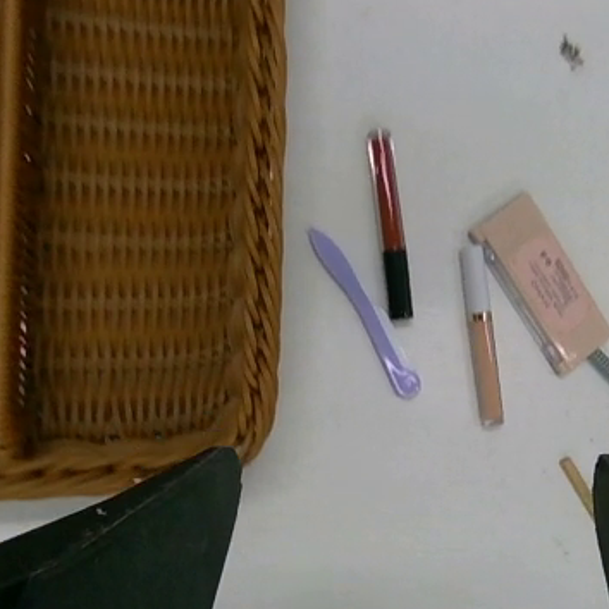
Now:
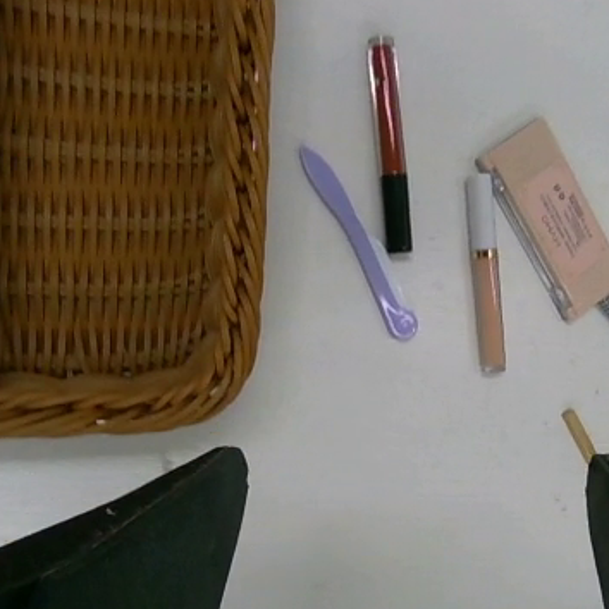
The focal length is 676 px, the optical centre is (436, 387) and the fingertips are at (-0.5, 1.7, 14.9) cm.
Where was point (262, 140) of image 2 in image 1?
[277, 227]
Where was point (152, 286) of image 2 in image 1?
[180, 358]
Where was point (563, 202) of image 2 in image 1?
[550, 266]
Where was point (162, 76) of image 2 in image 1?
[188, 174]
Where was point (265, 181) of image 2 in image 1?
[280, 261]
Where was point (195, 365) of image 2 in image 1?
[219, 427]
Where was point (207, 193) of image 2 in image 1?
[228, 274]
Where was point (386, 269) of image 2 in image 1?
[390, 334]
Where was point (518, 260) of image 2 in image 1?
[511, 321]
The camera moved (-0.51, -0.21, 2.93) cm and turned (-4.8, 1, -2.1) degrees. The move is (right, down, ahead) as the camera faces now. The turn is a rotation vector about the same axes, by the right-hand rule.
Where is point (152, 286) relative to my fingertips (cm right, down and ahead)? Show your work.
Match in image 1: (180, 358)
Lens distortion: small
Without the rotation = (180, 358) rotated by (4.8, -1, 2.1) degrees = (167, 291)
Disparity in x = 167 − 152 = 15 px
Pixels from centre = 167 − 436 = -269 px
Depth = (focal length × move right − pixels from centre × move ahead) ÷ disparity = (676 × (-0.51) − (-269) × 2.93) ÷ 15 = (-344.76 − (-788.17)) ÷ 15 = 443.41 ÷ 15 = 29.6 cm
Right of the camera = (x − centre x) × depth ÷ focal length = (152 − 436) × 29.6 ÷ 676 = -12.4 cm
Down from the camera = (y − centre y) × depth ÷ focal length = (286 − 387) × 29.6 ÷ 676 = -4.4 cm
Offset = (right, down, depth) − fingertips = (-12.4, -4.4, 29.6) − (-0.5, 1.7, 14.9) = (-11.9, -6.1, 14.7) cm
Between the fingers? no
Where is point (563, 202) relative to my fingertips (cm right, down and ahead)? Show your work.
Match in image 1: (550, 266)
Lens distortion: small
Without the rotation = (550, 266) rotated by (4.8, -1, 2.1) degrees = (545, 211)
Disparity in x = 545 − 563 = -18 px
Pixels from centre = 545 − 436 = 109 px
Depth = (focal length × move right − pixels from centre × move ahead) ÷ disparity = (676 × (-0.51) − 109 × 2.93) ÷ (-18) = (-344.76 − 319.37) ÷ (-18) = -664.13 ÷ (-18) = 36.9 cm
Right of the camera = (x − centre x) × depth ÷ focal length = (563 − 436) × 36.9 ÷ 676 = 6.9 cm
Down from the camera = (y − centre y) × depth ÷ focal length = (202 − 387) × 36.9 ÷ 676 = -10.1 cm
Offset = (right, down, depth) − fingertips = (6.9, -10.1, 36.9) − (-0.5, 1.7, 14.9) = (7.4, -11.8, 22.0) cm
Between the fingers? no
